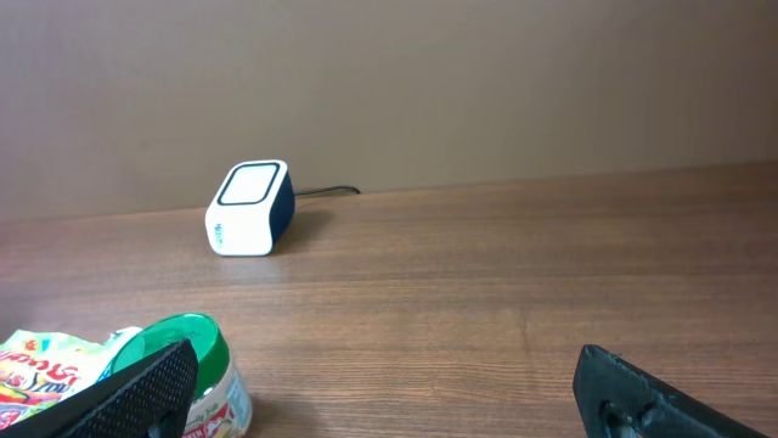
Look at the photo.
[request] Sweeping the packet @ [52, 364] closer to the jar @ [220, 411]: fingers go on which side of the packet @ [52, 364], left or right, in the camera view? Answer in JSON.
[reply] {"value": "left"}
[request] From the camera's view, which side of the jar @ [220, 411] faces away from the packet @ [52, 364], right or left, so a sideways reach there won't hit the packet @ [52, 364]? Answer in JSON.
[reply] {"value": "right"}
